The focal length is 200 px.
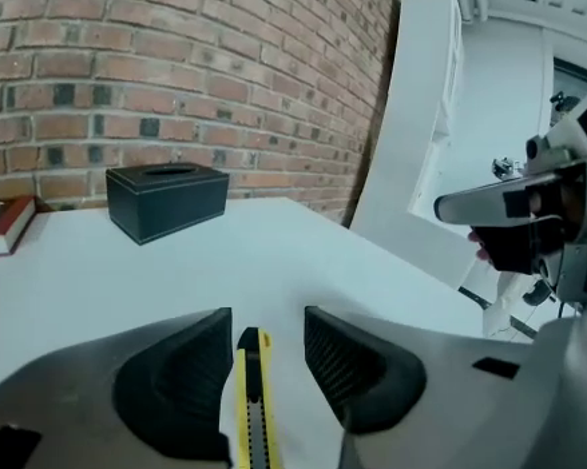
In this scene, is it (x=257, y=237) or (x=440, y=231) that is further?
(x=440, y=231)

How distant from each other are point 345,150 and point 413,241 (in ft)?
1.652

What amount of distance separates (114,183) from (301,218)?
16.42 inches

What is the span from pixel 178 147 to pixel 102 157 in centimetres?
16.5

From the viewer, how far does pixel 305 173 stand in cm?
72.4

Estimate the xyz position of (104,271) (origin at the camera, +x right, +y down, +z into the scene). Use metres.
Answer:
(-0.233, 0.055, 0.190)

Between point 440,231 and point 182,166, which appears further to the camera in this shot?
point 440,231

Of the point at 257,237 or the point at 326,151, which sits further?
the point at 326,151

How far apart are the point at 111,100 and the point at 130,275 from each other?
1.089ft

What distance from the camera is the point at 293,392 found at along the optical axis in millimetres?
156

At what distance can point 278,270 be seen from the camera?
1.004 feet

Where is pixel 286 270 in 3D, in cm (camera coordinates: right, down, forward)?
(-1.0, 5.6, 31.1)

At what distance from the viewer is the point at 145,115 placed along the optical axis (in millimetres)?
294

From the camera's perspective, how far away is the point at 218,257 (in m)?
0.293

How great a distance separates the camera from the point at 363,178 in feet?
3.531

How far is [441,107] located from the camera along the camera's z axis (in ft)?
2.330

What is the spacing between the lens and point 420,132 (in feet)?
2.435
